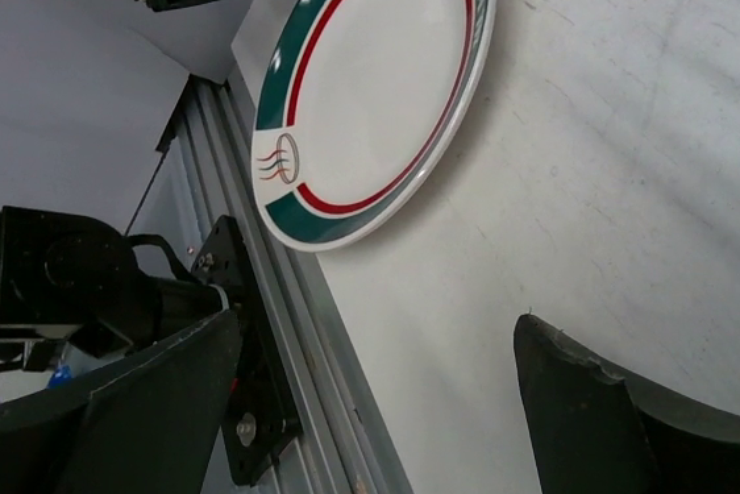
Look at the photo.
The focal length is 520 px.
**Along the gripper's pointing direction, how far is the fingertip plane from the plate near (x=378, y=58) in cm?**
20.0 centimetres

